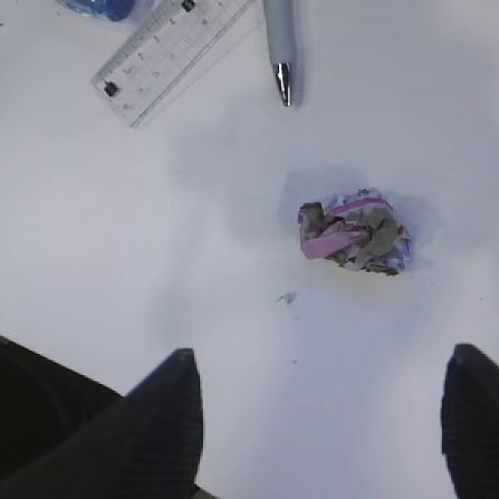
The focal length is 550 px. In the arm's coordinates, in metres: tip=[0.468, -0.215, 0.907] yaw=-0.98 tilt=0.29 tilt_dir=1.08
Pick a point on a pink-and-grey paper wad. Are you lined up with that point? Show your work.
Pink-and-grey paper wad: at (351, 232)
Spot straight below the gripper: (347, 268)
Error right in the picture ≈ 0.001 m
Error up in the picture ≈ 0.015 m
Picture right, in the arm's axes = (cos(yaw), sin(yaw)) = (cos(-0.98), sin(-0.98)) = (0.557, -0.830)
Picture up, in the arm's axes = (-sin(yaw), cos(yaw)) = (0.830, 0.557)
Move = error right × picture right + error up × picture up = 0.001 × (0.557, -0.830) + 0.015 × (0.830, 0.557) = (0.013, 0.008) m
New position = tip + move = (0.468, -0.215) + (0.013, 0.008) = (0.481, -0.207) m
Distance to move = √(0.013² + 0.008²) = 0.015 m
Lined up (within 0.02 m)? 0.015 < 0.02, so yes
